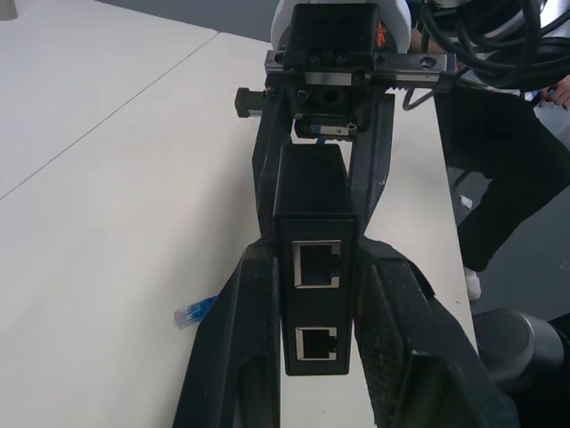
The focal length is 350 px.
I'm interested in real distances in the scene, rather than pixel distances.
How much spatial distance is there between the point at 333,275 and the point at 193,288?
181 millimetres

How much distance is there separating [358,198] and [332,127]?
0.05 metres

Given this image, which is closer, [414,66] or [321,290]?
[321,290]

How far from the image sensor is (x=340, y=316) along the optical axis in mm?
91

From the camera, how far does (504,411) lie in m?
0.05

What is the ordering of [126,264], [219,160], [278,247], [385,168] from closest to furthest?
1. [278,247]
2. [385,168]
3. [126,264]
4. [219,160]

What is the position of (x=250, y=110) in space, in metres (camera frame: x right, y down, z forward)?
(-0.018, -0.056, 0.185)

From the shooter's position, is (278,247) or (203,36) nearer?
(278,247)

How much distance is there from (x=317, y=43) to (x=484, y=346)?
0.41m

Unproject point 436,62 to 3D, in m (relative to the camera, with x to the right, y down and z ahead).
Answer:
(0.060, -0.060, 0.136)

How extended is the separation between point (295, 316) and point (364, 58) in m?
0.09

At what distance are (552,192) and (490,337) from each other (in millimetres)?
707

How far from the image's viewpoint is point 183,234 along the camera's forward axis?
27.7cm

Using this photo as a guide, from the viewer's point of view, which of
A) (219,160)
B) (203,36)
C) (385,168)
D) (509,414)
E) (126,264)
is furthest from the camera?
(203,36)

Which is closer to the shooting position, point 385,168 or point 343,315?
point 343,315

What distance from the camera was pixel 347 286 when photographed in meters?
0.09

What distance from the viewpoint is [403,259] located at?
0.07m

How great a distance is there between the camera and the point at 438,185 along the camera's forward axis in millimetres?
372

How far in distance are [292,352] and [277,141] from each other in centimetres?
8.0

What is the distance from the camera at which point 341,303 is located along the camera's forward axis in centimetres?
8.9

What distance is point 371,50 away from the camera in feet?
0.41

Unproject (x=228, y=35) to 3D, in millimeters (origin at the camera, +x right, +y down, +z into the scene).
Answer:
(-94, -301, 581)

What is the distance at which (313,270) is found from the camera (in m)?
0.09
